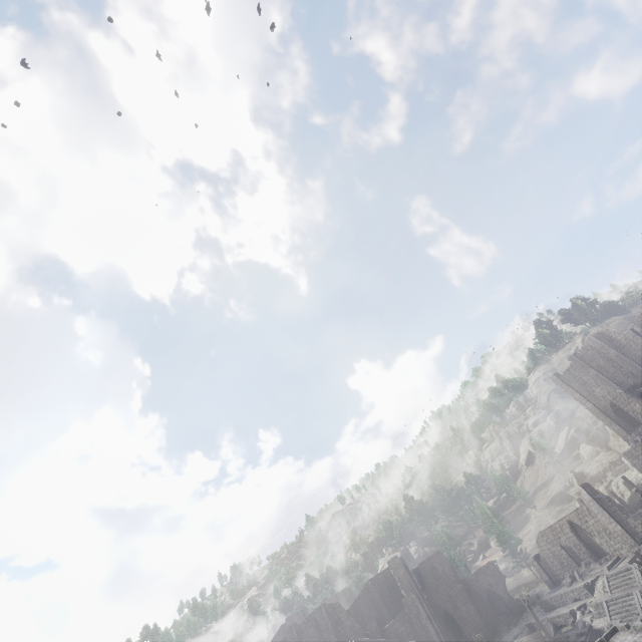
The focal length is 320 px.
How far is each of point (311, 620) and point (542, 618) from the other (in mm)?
26416

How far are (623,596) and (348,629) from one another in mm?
27815

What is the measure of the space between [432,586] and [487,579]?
780 cm

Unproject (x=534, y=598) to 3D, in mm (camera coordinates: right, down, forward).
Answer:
(29509, 38397, 44438)

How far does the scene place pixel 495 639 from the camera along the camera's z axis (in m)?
41.3

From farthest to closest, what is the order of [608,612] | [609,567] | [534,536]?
[534,536], [609,567], [608,612]

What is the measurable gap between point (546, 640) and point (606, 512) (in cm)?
1483

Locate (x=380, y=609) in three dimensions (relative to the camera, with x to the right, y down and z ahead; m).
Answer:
(8.28, 40.01, 44.53)

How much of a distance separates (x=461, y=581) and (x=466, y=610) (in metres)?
3.28

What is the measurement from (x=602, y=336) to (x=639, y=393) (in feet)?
38.6

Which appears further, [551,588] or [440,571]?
[440,571]

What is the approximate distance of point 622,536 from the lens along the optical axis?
3166 centimetres

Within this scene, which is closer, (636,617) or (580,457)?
(636,617)

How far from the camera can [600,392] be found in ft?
160

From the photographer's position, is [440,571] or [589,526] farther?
[440,571]

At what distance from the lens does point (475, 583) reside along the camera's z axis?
4675cm

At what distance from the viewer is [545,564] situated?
40.2 meters

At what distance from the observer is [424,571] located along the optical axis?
48.7 metres

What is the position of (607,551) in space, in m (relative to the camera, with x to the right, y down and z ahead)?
(29.86, 24.00, 33.47)

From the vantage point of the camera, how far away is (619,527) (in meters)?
31.8

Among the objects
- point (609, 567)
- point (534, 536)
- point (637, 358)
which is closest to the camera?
point (609, 567)

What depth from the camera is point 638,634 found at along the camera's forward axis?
15.3 metres

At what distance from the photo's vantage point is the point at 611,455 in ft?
209
